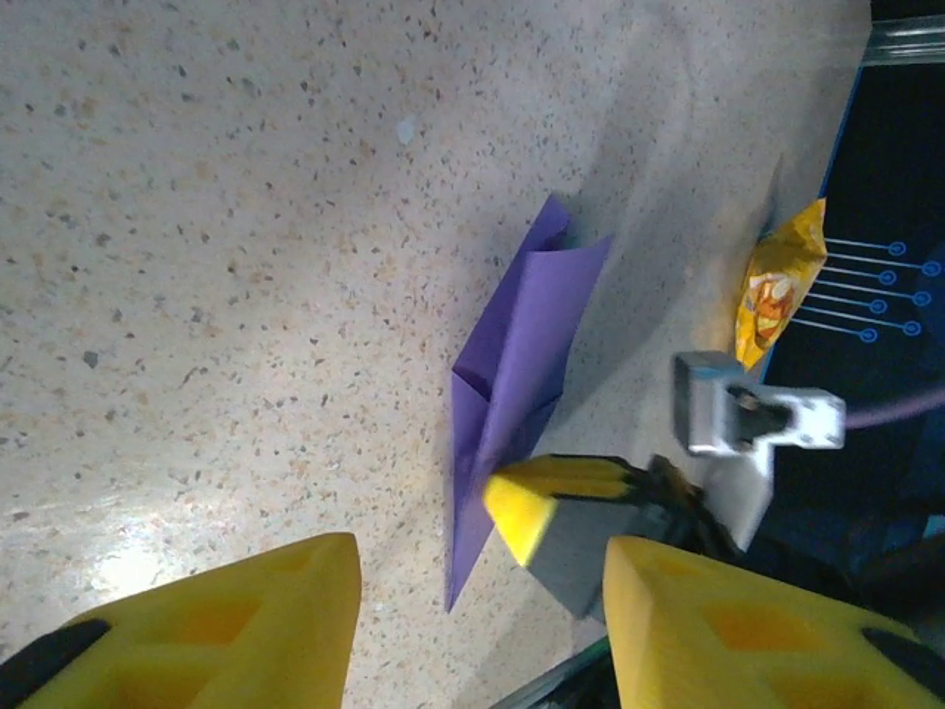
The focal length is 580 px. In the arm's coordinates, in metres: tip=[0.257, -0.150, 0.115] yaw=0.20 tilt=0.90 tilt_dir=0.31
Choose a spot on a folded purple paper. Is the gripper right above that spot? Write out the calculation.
Folded purple paper: at (517, 356)
Going straight down, the gripper lands at: (178, 388)
Error right in the picture ~ 0.125 m
Error up in the picture ~ -0.023 m (measured parallel to the ground, though from here the point appears above the landing spot)
Picture right, in the arm's axes = (cos(yaw), sin(yaw)) = (cos(0.20), sin(0.20)) = (0.980, 0.199)
Picture up, in the arm's axes = (-sin(yaw), cos(yaw)) = (-0.199, 0.980)
Move = error right * picture right + error up * picture up = 0.125 * (0.980, 0.199) + (-0.023) * (-0.199, 0.980) = (0.127, 0.002) m
Goal = tip + move = (0.257, -0.150) + (0.127, 0.002) = (0.384, -0.148) m
Length of the move = sqrt(0.127**2 + 0.002**2) = 0.127 m
Lined up (within 0.02 m)? 0.127 >= 0.02, so no
